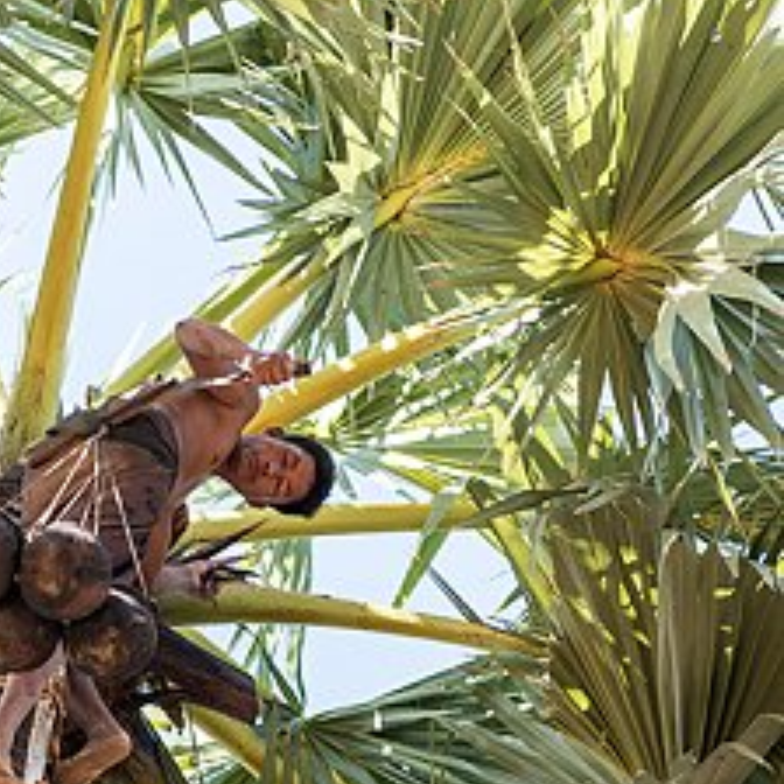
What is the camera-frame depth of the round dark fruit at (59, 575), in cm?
992.2
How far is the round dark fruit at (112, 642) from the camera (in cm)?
1016.4
